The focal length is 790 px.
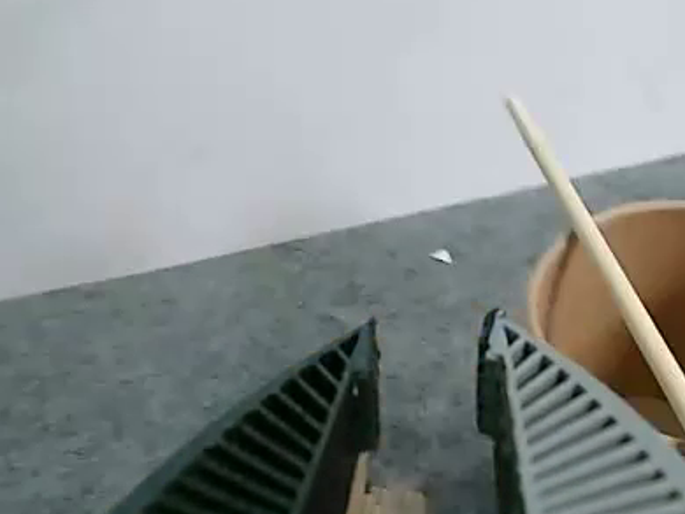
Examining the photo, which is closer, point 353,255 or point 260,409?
point 260,409

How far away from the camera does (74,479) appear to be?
406mm

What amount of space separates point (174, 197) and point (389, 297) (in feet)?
0.46

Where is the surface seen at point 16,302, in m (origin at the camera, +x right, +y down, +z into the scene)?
(-0.201, 0.028, 0.516)

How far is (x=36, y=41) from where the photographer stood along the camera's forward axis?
1.334 ft

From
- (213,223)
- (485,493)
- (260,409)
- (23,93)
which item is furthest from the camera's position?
(213,223)

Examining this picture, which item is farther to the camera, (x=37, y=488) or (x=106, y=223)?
(x=106, y=223)

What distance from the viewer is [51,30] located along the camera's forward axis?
40.4 centimetres

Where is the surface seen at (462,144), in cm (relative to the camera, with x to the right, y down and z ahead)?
(7.2, -6.8, 47.2)

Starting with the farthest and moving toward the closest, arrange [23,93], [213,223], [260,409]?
[213,223] > [23,93] > [260,409]

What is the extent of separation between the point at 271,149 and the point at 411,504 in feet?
0.70

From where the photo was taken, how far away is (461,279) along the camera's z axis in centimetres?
45.6

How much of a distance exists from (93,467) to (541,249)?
267 mm

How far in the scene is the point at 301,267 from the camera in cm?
48.9

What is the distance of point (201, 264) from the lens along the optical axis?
1.672ft

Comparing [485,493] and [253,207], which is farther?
[253,207]

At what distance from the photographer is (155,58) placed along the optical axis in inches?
16.47

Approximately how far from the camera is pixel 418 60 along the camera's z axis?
17.02 inches

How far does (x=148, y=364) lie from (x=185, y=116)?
13.8 centimetres

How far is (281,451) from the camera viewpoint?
10.4 centimetres

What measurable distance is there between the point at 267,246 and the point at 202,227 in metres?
0.04

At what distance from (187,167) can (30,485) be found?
0.18 m

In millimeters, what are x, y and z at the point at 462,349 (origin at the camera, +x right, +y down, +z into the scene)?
(64, 49, 418)
